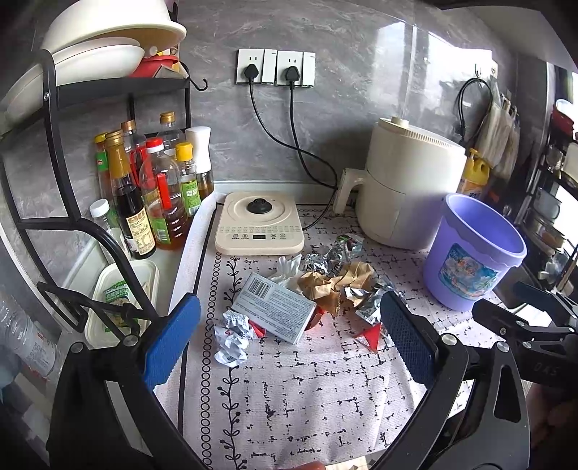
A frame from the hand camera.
- Is the gap between the camera and the surface at <145, 172> smaller than 0.1 m? Reply YES or NO.
- NO
- Checking: how far is the surface at <145, 172> from the surface at <451, 181>?
- About 0.573 m
- How far does the camera sit from the surface at <143, 387>?
- About 0.045 m
- The surface at <306, 329> — depth?
- About 0.287 m
- Which is at a greater distance from the camera, the surface at <319, 140> or the surface at <113, 263>?
- The surface at <319, 140>
- Range to the surface at <203, 116>?
- About 0.451 m
- What is the direct line distance between the surface at <143, 387> and the surface at <306, 329>?
- About 0.266 m
